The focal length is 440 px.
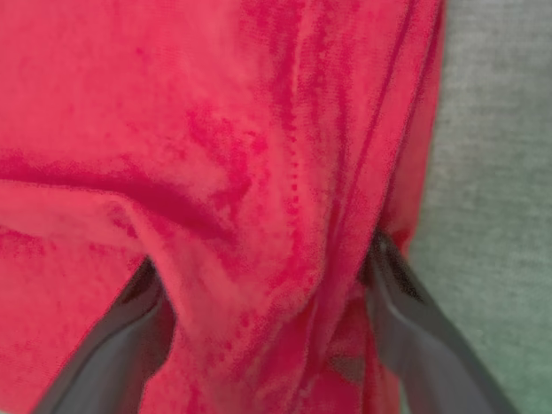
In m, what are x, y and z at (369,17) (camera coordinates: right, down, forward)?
(0.017, -0.035, 0.082)

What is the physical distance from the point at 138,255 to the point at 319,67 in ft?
0.21

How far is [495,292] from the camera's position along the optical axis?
0.09m

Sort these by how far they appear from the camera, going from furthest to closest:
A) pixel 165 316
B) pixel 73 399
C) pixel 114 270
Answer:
pixel 114 270 → pixel 165 316 → pixel 73 399

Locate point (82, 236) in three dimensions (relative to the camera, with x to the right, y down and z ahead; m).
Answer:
(-0.049, 0.007, 0.108)

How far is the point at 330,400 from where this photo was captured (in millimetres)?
98

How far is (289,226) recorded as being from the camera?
8.8 cm

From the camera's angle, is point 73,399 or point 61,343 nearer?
point 73,399

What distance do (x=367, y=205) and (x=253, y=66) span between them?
0.115 feet

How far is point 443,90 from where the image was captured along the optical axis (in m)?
0.09

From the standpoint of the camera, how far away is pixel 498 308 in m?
0.09

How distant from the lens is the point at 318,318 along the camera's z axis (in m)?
0.09

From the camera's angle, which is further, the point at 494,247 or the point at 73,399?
the point at 494,247

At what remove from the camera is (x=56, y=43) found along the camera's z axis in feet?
0.34

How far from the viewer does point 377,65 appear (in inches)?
3.26

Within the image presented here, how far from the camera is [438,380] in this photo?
0.223 ft

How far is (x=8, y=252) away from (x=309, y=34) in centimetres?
10.0

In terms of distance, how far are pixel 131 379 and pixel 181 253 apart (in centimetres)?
2.6

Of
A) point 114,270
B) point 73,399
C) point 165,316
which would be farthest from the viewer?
point 114,270

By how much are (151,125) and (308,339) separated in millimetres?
60

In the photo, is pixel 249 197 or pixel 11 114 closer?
pixel 249 197

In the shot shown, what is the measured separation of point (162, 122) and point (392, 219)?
0.06 meters

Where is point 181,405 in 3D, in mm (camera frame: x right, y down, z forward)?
(-25, 52, 112)
